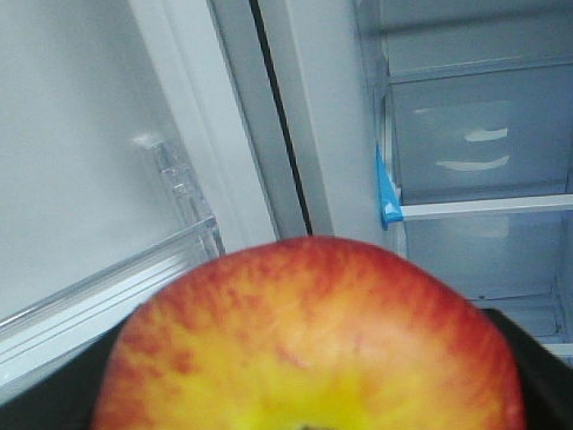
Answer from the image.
Say the depth of the surface at x=380, y=159. Answer: 62.4 cm
Say whether the surface at x=442, y=296 is located less than 20 cm from the camera that shot this. Answer: Yes
What's the distance from my viewpoint to the surface at x=44, y=59? Answer: 26.6 cm
The surface at x=209, y=116 and the surface at x=557, y=411: which of them is farther from the lens? Answer: The surface at x=209, y=116
I'd like the distance from the camera to the surface at x=22, y=103. Answer: 27.1 cm
How far off is the surface at x=22, y=103 from the surface at x=44, y=59? Answer: 2.2 cm
Compute the norm of the vector from the surface at x=380, y=159 to the surface at x=209, y=116. Answer: 35.7 cm
